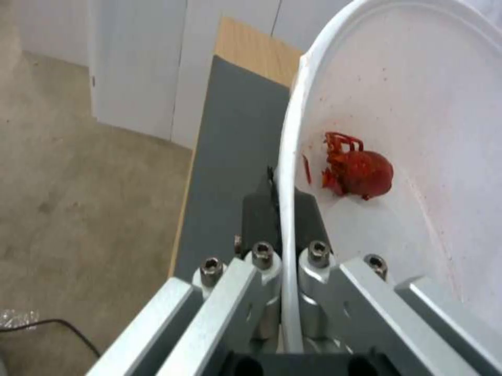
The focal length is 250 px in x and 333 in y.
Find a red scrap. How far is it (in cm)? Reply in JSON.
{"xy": [358, 169], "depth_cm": 19.1}
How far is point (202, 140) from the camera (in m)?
0.426
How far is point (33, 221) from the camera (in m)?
1.004
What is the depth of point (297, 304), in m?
0.094
